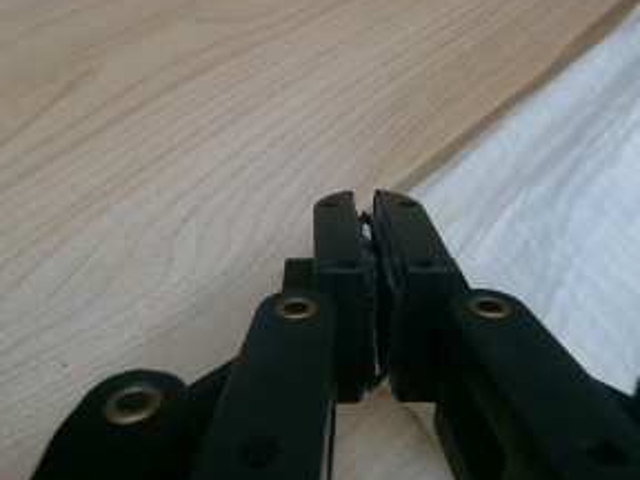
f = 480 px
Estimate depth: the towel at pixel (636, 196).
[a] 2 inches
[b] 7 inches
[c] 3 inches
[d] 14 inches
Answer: [b]
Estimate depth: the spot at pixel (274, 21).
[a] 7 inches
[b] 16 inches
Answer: [a]
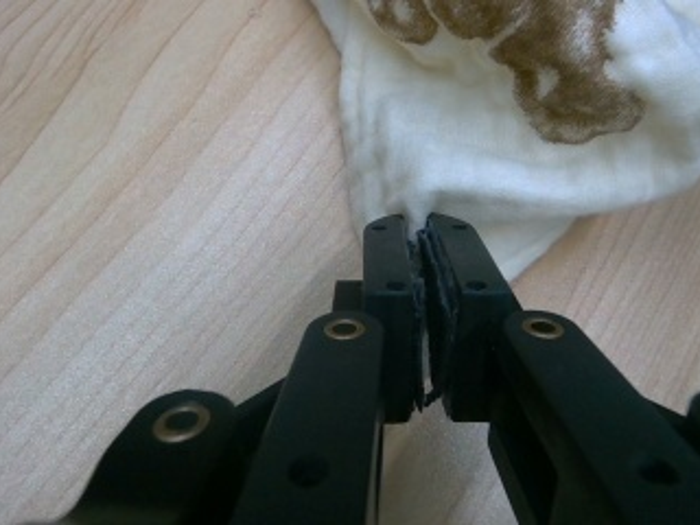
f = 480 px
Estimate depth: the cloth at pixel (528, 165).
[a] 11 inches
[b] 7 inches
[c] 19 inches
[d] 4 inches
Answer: [d]
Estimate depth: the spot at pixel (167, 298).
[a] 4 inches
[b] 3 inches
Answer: [a]
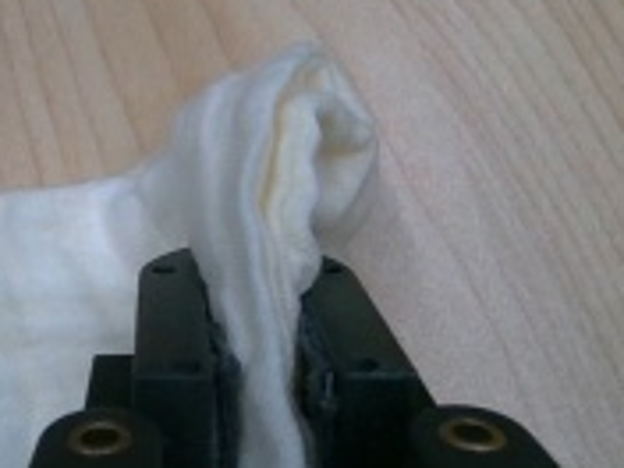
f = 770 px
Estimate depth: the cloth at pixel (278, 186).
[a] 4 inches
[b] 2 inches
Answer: [a]
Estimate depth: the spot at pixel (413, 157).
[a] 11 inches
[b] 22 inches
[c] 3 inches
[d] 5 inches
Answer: [d]
